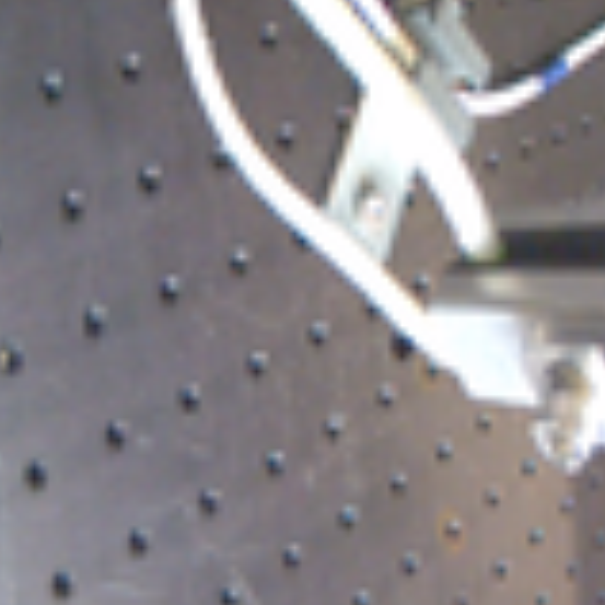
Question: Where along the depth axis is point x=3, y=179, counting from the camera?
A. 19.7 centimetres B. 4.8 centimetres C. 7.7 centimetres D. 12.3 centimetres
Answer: A

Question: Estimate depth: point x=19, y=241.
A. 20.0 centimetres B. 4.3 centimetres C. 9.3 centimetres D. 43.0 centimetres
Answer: A

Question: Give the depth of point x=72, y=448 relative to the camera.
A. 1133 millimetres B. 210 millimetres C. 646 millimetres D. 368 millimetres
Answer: B

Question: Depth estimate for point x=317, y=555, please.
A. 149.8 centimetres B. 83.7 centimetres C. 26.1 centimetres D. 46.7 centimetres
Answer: C

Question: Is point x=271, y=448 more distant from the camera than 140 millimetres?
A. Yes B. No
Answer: A

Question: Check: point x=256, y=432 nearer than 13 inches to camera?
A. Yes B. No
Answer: A

